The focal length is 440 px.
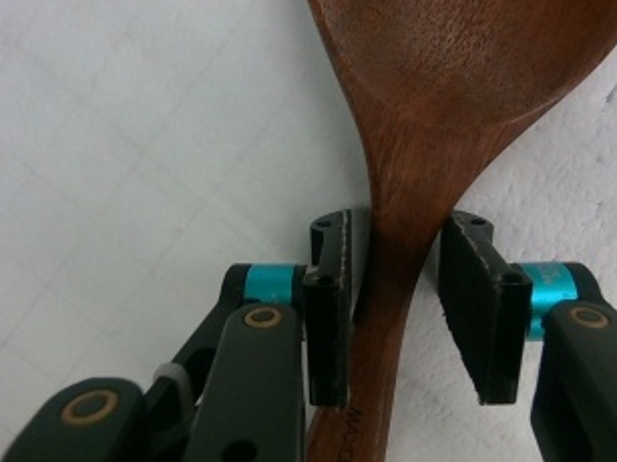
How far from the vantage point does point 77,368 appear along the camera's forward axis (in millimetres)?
129

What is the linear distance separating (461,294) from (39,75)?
111 mm

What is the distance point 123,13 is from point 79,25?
11 mm

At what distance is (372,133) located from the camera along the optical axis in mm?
79

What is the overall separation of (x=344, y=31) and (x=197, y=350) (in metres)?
0.058

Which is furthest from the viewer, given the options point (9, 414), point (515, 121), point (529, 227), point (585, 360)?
point (9, 414)

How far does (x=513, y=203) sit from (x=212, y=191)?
0.073 m

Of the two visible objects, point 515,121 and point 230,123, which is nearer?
point 515,121

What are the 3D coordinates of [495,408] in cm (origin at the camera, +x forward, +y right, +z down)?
(11.0, 4.9, 4.7)

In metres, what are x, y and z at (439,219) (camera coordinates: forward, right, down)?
(0.080, 0.025, -0.002)

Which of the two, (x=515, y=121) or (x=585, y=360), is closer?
(x=585, y=360)

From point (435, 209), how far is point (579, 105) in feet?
0.151

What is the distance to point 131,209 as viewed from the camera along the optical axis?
0.380 ft

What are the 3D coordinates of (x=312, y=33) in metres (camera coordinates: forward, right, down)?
(0.099, 0.001, -0.045)

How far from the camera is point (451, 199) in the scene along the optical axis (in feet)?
0.259

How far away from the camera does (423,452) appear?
0.382 ft

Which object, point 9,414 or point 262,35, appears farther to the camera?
point 9,414

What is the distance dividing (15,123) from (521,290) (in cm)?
12.3

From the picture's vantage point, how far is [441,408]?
0.113 meters

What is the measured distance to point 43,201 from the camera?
0.393 ft

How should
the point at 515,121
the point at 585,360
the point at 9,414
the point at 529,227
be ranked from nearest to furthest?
the point at 585,360 → the point at 515,121 → the point at 529,227 → the point at 9,414

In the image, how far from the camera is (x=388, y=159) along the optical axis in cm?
7.9

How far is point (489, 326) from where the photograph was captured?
0.065 meters
